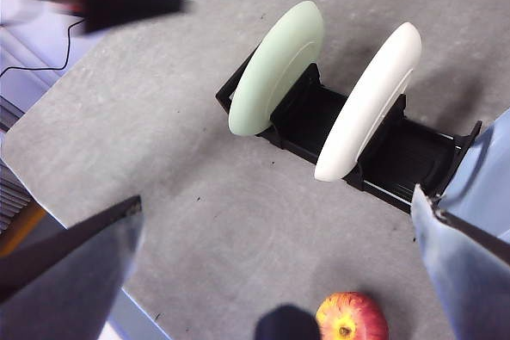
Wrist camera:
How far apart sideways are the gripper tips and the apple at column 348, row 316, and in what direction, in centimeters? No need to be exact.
Right 6cm

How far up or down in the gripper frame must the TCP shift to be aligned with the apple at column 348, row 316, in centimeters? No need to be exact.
Down 22cm

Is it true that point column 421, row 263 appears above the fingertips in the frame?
No

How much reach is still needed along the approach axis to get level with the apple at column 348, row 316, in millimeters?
166mm

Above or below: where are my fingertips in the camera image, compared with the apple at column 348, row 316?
Above

